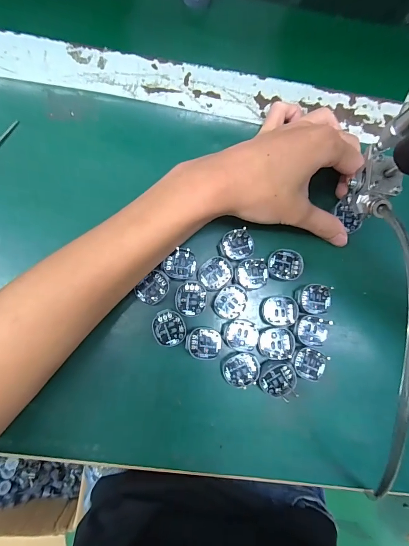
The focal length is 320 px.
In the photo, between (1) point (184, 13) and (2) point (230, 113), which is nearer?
(2) point (230, 113)

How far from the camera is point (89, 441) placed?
240mm

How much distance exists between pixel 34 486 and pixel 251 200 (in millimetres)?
886

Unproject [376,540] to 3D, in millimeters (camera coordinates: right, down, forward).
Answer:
(517, 804, 960)

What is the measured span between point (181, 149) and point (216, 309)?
147 millimetres

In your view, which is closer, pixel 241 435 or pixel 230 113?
pixel 241 435

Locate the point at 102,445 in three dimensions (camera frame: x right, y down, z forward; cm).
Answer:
(-7.7, 13.0, 24.1)

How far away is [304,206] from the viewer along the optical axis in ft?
0.790

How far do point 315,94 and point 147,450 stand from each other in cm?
33.7

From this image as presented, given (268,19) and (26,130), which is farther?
(268,19)

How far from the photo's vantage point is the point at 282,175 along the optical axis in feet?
0.721

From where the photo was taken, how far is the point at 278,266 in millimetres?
264

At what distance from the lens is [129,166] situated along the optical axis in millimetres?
281

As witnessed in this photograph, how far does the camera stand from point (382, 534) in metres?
0.962

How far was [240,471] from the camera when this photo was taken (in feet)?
0.808

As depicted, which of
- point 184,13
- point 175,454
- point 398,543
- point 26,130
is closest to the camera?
point 175,454

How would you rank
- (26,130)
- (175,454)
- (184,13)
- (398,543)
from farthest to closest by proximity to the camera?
(398,543), (184,13), (26,130), (175,454)

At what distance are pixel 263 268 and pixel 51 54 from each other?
0.264 meters

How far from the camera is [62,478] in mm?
745

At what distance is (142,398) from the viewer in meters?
0.252

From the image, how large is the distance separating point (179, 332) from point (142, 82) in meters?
0.222

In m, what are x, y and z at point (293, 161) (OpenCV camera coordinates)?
(0.061, -0.077, 0.220)
